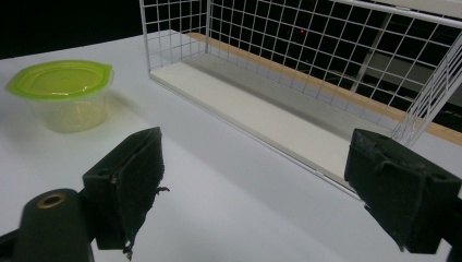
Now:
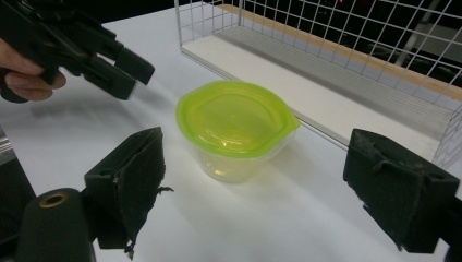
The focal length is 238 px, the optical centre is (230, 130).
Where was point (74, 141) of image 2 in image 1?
[35, 168]
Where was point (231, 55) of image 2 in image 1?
[198, 81]
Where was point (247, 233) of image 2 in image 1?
[215, 251]
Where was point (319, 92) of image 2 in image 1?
[280, 115]
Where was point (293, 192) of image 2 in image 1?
[258, 209]
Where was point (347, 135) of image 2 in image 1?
[304, 154]
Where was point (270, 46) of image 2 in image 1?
[235, 73]
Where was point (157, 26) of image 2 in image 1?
[125, 52]
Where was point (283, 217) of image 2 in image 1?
[249, 233]
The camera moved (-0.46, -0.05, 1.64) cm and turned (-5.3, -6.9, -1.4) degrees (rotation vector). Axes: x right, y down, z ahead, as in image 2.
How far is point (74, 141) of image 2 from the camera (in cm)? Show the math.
Match in image 1: (35, 168)
Lens distortion: small
Without the rotation = (35, 168) rotated by (5.3, 6.9, 1.4) degrees = (80, 139)
Parallax in x = 80 − 74 = 6 px, too small to triangulate
Estimated depth ≈ 26.5 cm
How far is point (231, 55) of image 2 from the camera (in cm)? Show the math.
Match in image 1: (198, 81)
Lens distortion: small
Without the rotation = (198, 81) rotated by (5.3, 6.9, 1.4) degrees = (228, 58)
Parallax in x = 228 − 231 = -3 px, too small to triangulate
Estimated depth ≈ 40.2 cm
